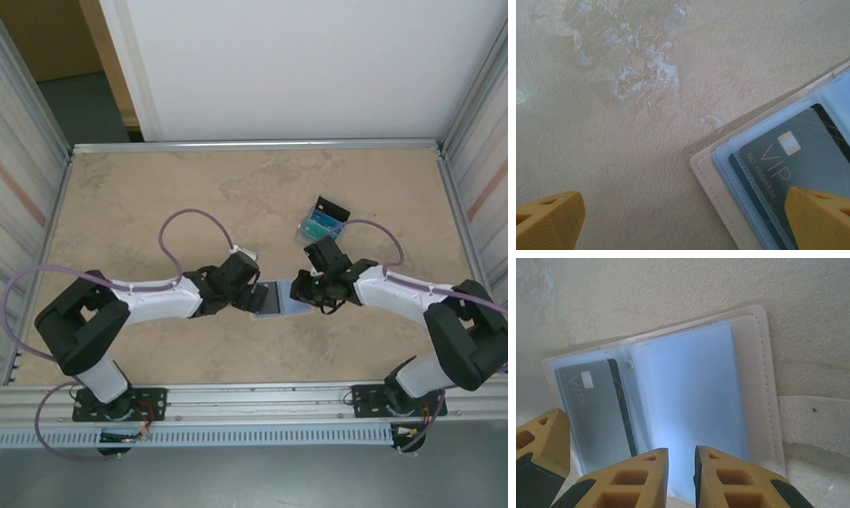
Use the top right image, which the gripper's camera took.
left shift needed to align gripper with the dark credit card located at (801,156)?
no
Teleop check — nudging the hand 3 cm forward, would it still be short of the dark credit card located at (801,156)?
no
